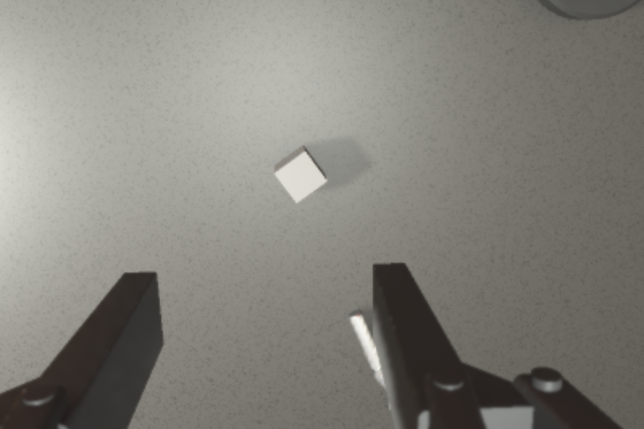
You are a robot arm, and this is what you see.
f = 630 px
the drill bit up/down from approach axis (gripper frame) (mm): down by 160
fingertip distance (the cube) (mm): 268
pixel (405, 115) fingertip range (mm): 307
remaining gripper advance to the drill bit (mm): 281
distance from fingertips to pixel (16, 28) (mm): 342
